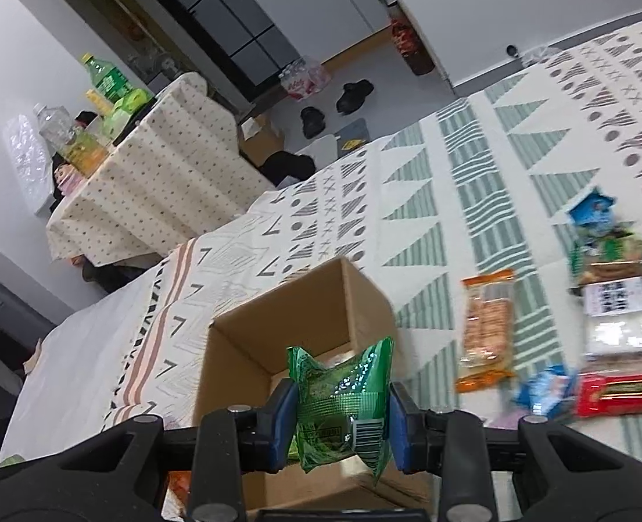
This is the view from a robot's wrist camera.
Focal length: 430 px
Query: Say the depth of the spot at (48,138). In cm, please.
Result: 83.1
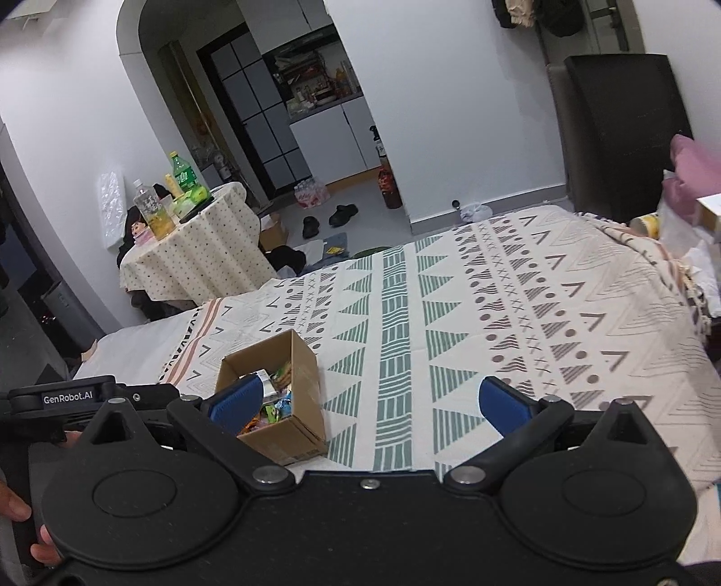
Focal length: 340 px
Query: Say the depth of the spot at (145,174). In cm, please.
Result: 159.1
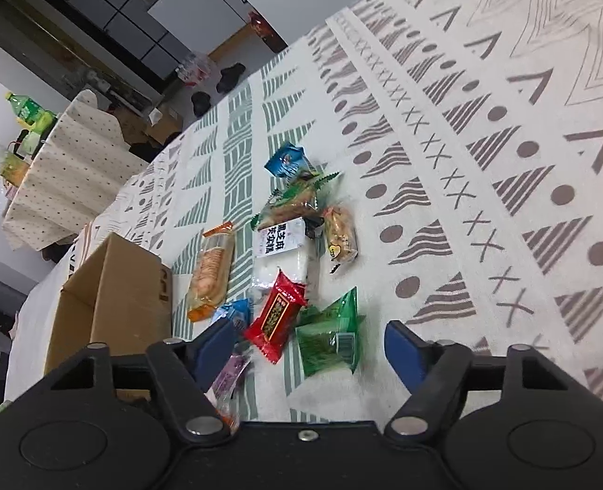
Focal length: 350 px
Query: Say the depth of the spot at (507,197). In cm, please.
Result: 19.9
